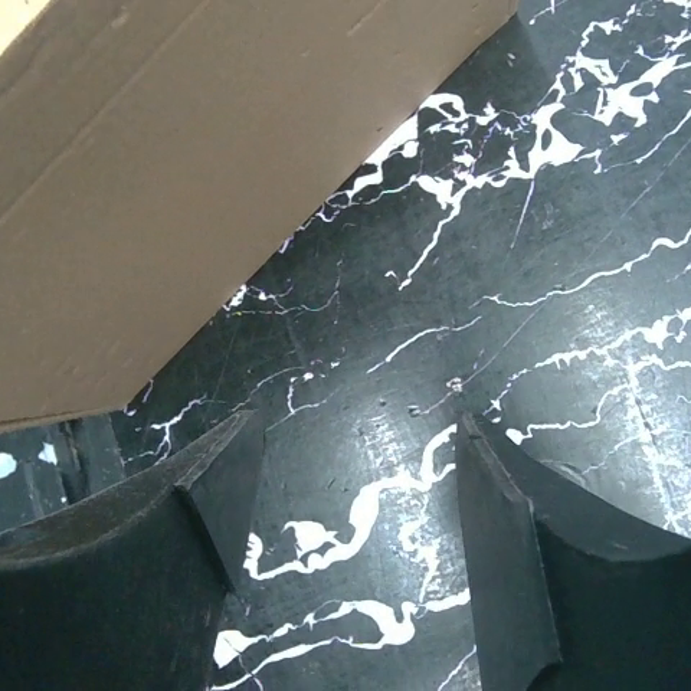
Query: Does the cardboard at (56, 161) appear on the left or right relative to the tool tip?
Result: Left.
Query: Tell me the along-axis distance from the gripper's tips to the cardboard at (56, 161). Roughly is fine. Write numbers in words.
Result: Four centimetres.
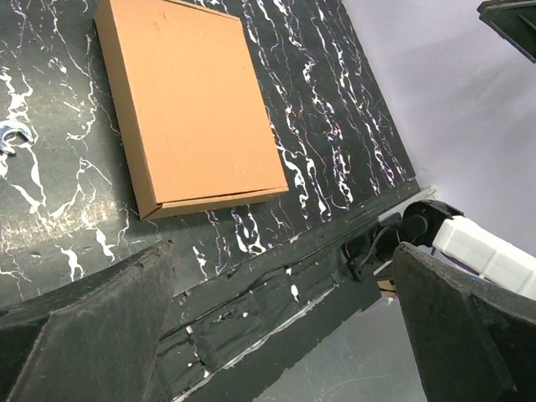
Query: Does the box at (203, 161) appear on the left or right relative to the tool tip?
Result: Left.
Query: Tell me the along-axis distance from the gripper's tips to the box at (203, 161). Roughly is fine. Write numbers in words.
Result: Twenty-two centimetres.
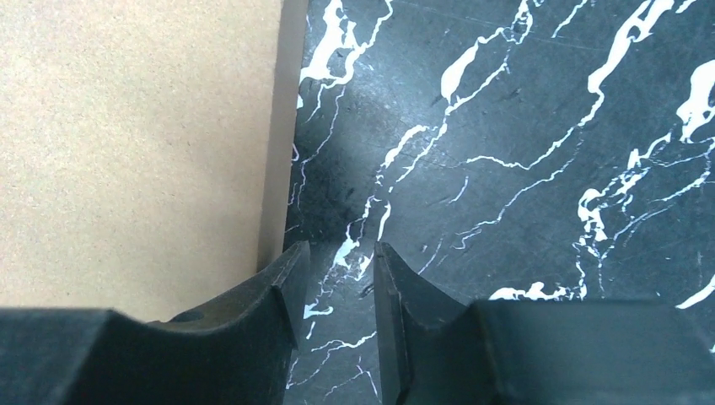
Query: Does the cardboard at (150, 84) appear on the left or right relative to the tool tip?
Result: Left.
Query: Tell me the along-axis distance from the gripper's tips to the cardboard at (150, 84). Roughly is fine. Write numbers in words.
Result: Six centimetres.
